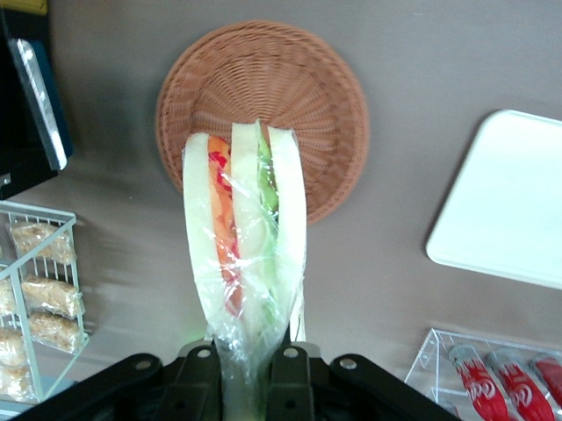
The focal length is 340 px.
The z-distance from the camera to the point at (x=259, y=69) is 46.9 centimeters.
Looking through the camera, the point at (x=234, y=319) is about 12.5 centimeters away.
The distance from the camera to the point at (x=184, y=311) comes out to 68.9 centimeters.
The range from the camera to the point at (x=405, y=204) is 55.7 centimeters.
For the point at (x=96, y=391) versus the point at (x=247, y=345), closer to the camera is the point at (x=96, y=391).
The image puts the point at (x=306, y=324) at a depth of 68.5 centimeters.
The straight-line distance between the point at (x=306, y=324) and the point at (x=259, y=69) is 48.0 centimeters.
